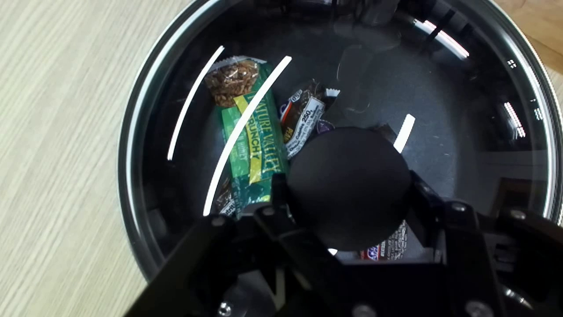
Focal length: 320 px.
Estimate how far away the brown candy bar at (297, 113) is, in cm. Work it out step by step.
Real size ≈ 3.0 cm
Opposite edges: (284, 104), (315, 126)
Size in the image = sqrt((315 - 284)^2 + (126 - 104)^2) = 38 px
Depth = focal length * real size / size in the image = 320 * 3.0 / 38 = 25.3 cm
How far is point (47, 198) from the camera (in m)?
0.271
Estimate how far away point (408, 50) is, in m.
0.255
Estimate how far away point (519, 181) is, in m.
0.219
